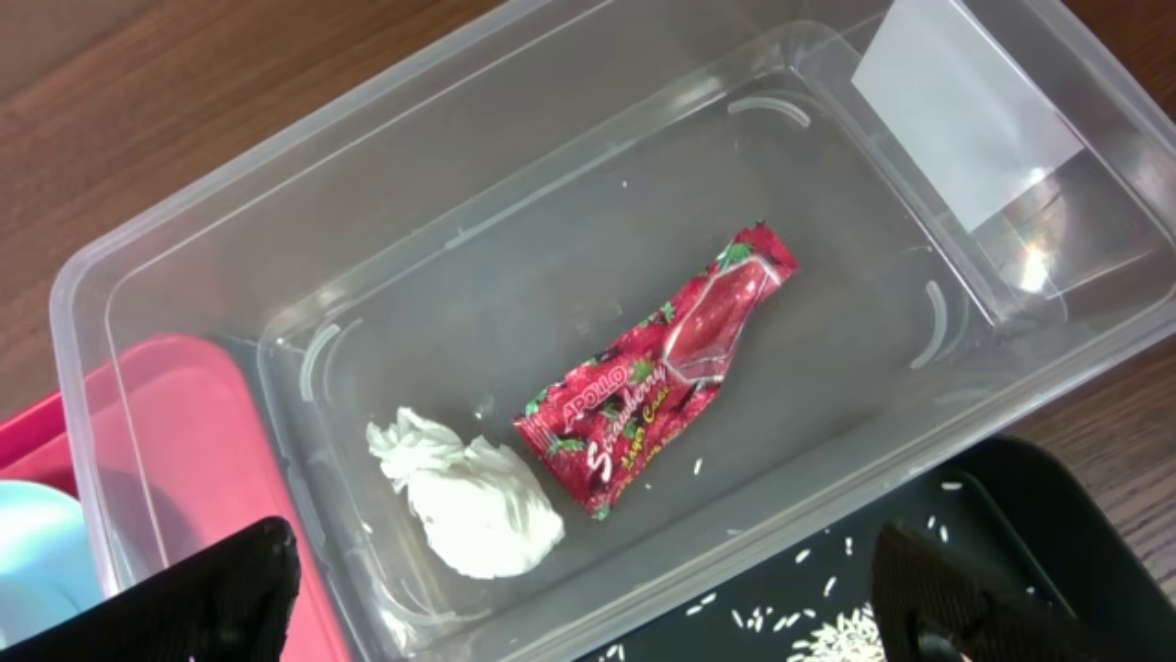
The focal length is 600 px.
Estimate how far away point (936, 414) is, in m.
0.238
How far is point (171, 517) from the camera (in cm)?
18.9
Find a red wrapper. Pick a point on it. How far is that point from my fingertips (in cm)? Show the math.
Where the fingertips would meet: pixel (581, 547), depth ≈ 9.5 cm
Red wrapper: pixel (607, 416), depth ≈ 24.4 cm
Forward = object depth - fingertip depth = 24.4 - 9.5 = 14.9 cm
Right of the fingertips ≈ 1.0 cm
Down from the fingertips ≈ 0.1 cm
Distance = sqrt(forward^2 + right^2 + down^2) = sqrt(14.9^2 + 1.0^2 + 0.1^2) = 14.9 cm
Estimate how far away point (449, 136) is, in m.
0.233
